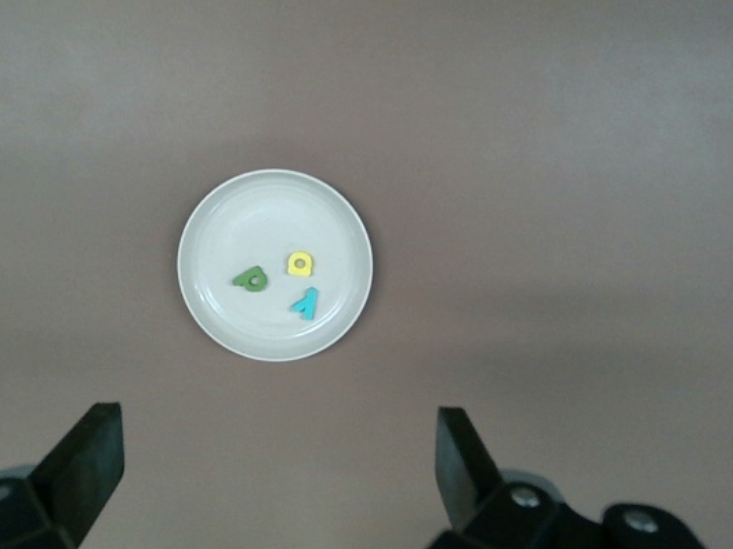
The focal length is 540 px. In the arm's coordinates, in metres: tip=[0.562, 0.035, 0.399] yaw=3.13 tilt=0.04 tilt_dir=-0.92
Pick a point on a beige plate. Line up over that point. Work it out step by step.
Beige plate: at (276, 210)
Going straight down, the gripper lands at: (316, 250)
Offset right in the picture ≈ -0.040 m
Offset up in the picture ≈ 0.043 m
Picture right, in the arm's axes = (cos(yaw), sin(yaw)) = (cos(3.13), sin(3.13)) = (-1.000, 0.012)
Picture up, in the arm's axes = (-sin(yaw), cos(yaw)) = (-0.012, -1.000)
Move = offset right × picture right + offset up × picture up = -0.040 × (-1.000, 0.012) + 0.043 × (-0.012, -1.000) = (0.039, -0.043) m
Target = tip + move = (0.562, 0.035) + (0.039, -0.043) = (0.601, -0.008) m
Length of the move = √(0.039² + (-0.043)²) = 0.058 m
Lined up before the move (within 0.02 m)? 0.058 ≥ 0.02, so no
